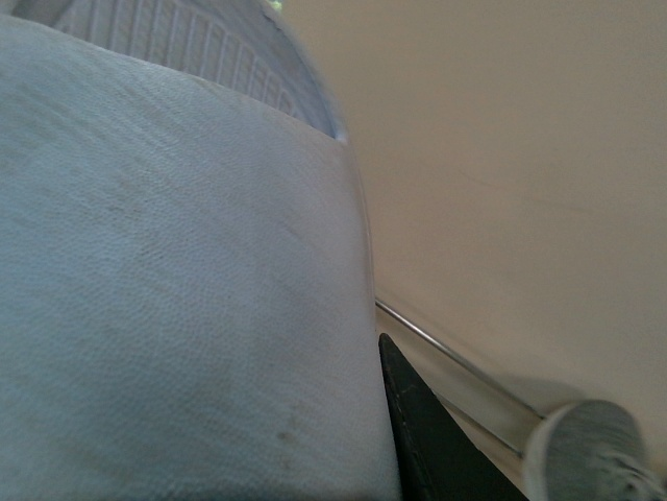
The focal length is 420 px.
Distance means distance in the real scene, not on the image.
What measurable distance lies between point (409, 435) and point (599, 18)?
1.102ft

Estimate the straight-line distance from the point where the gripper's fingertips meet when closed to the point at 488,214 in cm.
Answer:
33.8

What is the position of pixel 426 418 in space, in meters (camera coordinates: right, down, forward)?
(0.016, 0.028, 0.071)

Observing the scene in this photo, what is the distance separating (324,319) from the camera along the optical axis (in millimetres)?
72

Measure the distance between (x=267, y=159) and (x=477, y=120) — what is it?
13.26 inches

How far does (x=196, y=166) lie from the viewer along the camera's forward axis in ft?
0.209

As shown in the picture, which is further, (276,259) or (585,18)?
(585,18)

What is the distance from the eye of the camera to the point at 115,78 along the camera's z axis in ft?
0.208

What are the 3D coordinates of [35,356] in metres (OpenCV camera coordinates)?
(-0.039, 0.013, 0.054)

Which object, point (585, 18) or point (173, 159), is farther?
point (585, 18)

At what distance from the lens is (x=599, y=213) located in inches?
13.57

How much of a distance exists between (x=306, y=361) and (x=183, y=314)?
21 mm

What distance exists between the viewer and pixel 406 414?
2.80 inches

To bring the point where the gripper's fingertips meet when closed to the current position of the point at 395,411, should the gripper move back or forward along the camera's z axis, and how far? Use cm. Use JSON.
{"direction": "back", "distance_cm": 2.8}

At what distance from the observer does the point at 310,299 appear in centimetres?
7.0

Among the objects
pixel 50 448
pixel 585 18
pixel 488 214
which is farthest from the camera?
pixel 488 214

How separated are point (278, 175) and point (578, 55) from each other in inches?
12.77

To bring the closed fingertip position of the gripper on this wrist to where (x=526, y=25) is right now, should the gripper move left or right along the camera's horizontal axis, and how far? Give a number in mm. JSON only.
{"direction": "right", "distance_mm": 136}

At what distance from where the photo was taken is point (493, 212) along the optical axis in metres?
0.397

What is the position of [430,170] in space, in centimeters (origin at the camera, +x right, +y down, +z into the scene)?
(9.6, -8.4, 41.0)

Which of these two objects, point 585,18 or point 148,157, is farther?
point 585,18

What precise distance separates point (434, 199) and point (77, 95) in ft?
1.283

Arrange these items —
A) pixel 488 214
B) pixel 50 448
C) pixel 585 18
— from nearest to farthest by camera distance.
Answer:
pixel 50 448
pixel 585 18
pixel 488 214

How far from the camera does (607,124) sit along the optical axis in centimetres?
31.2

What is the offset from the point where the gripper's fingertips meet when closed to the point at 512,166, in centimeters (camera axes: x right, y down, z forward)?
(15.0, -10.1, 26.5)

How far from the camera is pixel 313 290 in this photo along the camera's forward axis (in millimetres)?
70

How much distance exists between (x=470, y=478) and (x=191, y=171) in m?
0.062
